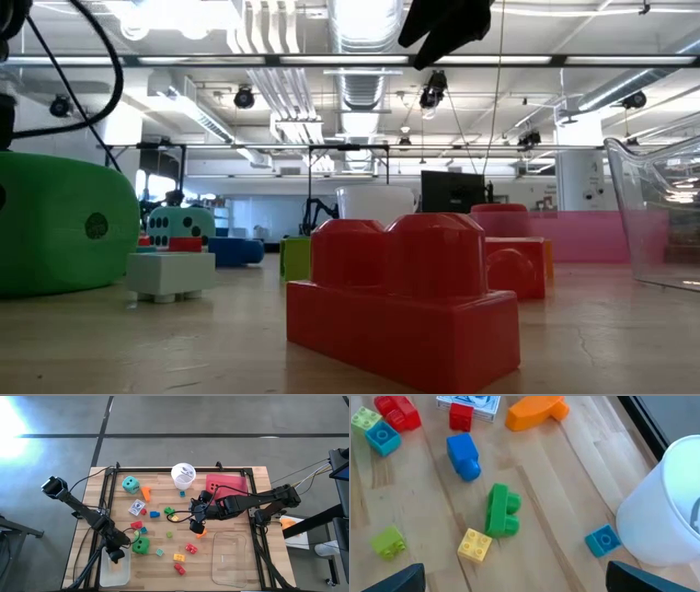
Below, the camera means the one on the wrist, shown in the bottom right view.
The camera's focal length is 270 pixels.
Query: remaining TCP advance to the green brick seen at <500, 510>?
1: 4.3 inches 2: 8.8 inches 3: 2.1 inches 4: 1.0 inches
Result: 2
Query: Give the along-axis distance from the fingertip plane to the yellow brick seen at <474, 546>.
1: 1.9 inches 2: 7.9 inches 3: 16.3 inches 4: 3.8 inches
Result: 2
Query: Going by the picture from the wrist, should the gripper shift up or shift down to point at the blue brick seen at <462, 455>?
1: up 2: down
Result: 1
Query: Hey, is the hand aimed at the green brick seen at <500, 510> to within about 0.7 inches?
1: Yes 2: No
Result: 2
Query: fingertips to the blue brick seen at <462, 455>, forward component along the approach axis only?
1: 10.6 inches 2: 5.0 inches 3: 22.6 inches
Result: 1
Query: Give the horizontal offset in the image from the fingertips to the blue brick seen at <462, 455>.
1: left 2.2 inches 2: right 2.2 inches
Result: 1
